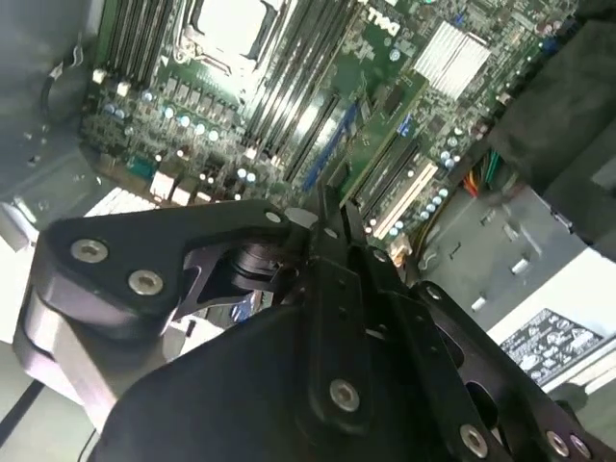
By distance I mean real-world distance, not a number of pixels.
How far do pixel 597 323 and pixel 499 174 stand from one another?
0.395ft

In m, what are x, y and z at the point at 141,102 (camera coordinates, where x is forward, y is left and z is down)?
(0.326, 0.142, -0.108)

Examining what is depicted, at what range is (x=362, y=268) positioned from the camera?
0.127m

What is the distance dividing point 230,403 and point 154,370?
0.056ft

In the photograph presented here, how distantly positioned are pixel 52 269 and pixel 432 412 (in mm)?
74

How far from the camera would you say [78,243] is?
0.240ft

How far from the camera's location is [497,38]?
28.2 centimetres

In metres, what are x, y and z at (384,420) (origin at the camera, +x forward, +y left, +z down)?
(0.071, -0.015, 0.036)

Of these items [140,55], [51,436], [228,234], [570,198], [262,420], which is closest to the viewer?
[262,420]

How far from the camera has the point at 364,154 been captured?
16.4 centimetres

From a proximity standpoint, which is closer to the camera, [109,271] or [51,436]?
[109,271]

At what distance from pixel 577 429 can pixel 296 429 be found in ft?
0.237

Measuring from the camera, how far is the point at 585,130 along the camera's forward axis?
211mm

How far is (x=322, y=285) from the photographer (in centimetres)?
9.1

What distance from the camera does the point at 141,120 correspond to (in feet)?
1.100

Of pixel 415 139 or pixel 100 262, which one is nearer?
pixel 100 262

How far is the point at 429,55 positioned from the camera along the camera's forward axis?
0.283 meters

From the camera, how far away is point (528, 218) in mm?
255

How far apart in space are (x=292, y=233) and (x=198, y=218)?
0.037 metres

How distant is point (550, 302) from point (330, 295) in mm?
200

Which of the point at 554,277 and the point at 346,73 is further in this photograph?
the point at 346,73

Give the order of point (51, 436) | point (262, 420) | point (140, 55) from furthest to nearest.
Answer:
point (51, 436) → point (140, 55) → point (262, 420)

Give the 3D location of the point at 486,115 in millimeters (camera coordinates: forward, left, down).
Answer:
(312, -148, -93)
